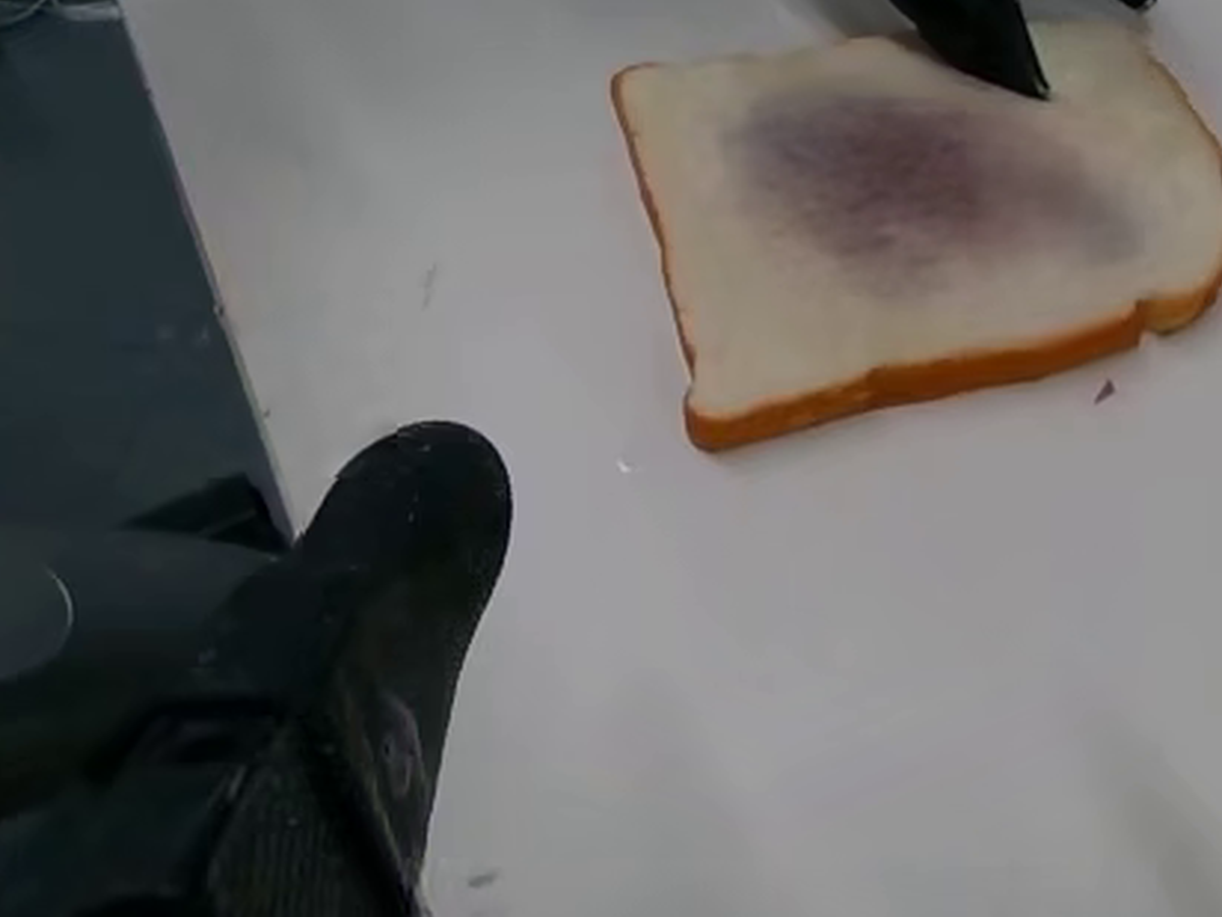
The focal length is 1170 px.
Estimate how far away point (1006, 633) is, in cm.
22.3
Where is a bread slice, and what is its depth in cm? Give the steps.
Pixel: (891, 229)
Edges: (663, 261), (1213, 139)
Span in pixels = √((1213 − 663)² + (261 − 139)²) = 563 px
Physical span ≈ 13.3 cm
Distance from the camera = focal length × physical span ÷ span in pixels = 1170 × 13.3 ÷ 563 = 27.6 cm
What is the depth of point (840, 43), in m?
0.291
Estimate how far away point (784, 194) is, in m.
0.265
